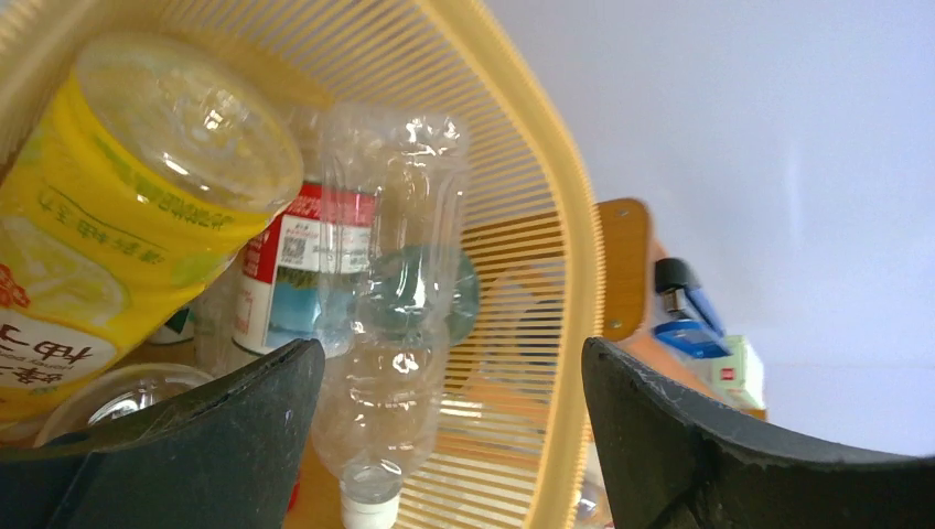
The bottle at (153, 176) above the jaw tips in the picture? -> yes
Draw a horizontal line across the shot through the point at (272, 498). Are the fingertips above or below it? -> above
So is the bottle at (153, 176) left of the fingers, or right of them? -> left
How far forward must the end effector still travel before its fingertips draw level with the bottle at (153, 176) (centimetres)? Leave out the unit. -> 2.5
